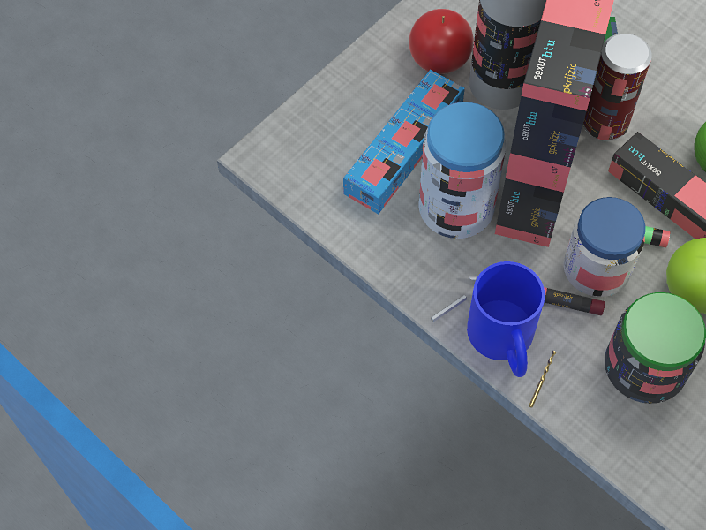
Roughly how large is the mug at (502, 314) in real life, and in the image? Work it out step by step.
Physical size ≈ 10.6 cm
Endpoints: (492, 358), (516, 262)
Apparent size = sqrt((516 - 492)^2 + (358 - 262)^2) = 99 px
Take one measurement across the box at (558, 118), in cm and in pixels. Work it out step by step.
Physical size ≈ 5.9 cm
Endpoints: (519, 108), (581, 124)
Apparent size = sqrt((581 - 519)^2 + (124 - 108)^2) = 64 px
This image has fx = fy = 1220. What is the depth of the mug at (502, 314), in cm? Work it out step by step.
Depth = focal length * physical size / apparent size = 1220 * 10.6 / 99 = 130.6 cm
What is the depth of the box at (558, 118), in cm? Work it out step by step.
Depth = focal length * physical size / apparent size = 1220 * 5.9 / 64 = 112.5 cm
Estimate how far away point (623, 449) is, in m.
1.215
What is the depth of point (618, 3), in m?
1.477
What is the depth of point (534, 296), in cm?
123.4
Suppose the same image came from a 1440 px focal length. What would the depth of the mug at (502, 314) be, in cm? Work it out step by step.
Depth = focal length * physical size / apparent size = 1440 * 10.6 / 99 = 154.2 cm
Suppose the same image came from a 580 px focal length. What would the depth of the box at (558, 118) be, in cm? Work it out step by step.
Depth = focal length * physical size / apparent size = 580 * 5.9 / 64 = 53.5 cm
